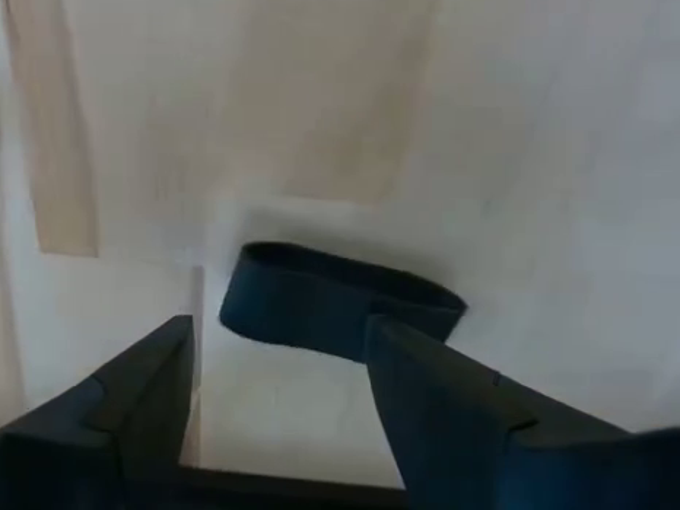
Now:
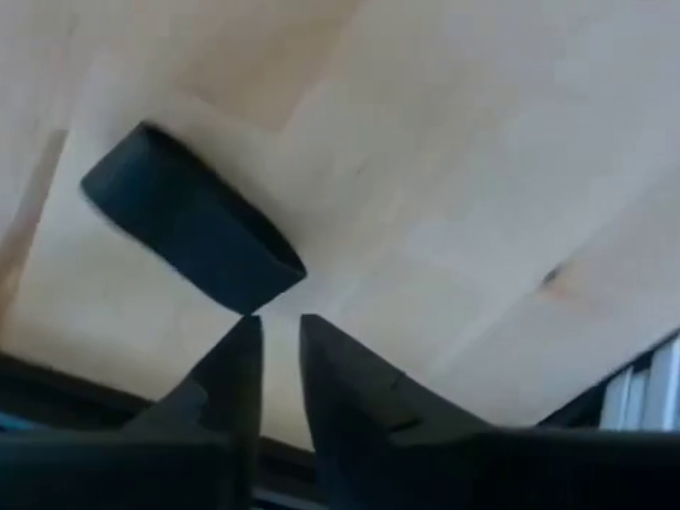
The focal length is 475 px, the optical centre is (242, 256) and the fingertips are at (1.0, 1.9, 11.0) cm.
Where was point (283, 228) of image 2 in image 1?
[422, 273]
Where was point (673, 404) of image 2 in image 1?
out of view
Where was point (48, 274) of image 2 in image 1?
[217, 390]
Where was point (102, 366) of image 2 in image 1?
[289, 460]
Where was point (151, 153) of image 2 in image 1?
[258, 267]
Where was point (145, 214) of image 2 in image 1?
[273, 321]
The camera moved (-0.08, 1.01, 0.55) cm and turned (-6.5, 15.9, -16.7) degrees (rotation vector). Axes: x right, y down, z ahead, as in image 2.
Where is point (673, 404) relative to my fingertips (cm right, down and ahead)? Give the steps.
In image 1: out of view, so can't triangulate
Depth by eye ~ 14.3 cm
Right of the camera ~ 13.2 cm
Down from the camera ~ 4.5 cm
Offset = (right, down, depth) - fingertips = (13.2, 4.5, 14.3) - (1.0, 1.9, 11.0) = (12.2, 2.6, 3.3) cm
Is that point where the fingertips would close? no
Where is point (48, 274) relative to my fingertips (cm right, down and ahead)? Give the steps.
In image 1: (217, 390)
Lens distortion: small
With the camera's turn undone = (217, 390) rotated by (6.5, -15.9, 16.7) degrees = (51, 308)
Disparity in y = 308 - 274 = 34 px
Pixels from centre = 308 - 256 = 52 px
Depth = (focal length * move down - pixels from centre * move ahead) / disparity = (475 * 1.01 - 52 * 0.55) / 34 = (479.75 - 28.6) / 34 = 451.15 / 34 = 13.3 cm
Right of the camera = (x - centre x) * depth / focal length = (48 - 242) * 13.3 / 475 = -5.4 cm
Down from the camera = (y - centre y) * depth / focal length = (274 - 256) * 13.3 / 475 = 0.5 cm
Offset = (right, down, depth) - fingertips = (-5.4, 0.5, 13.3) - (1.0, 1.9, 11.0) = (-6.4, -1.4, 2.3) cm
Is that point where the fingertips would close? no
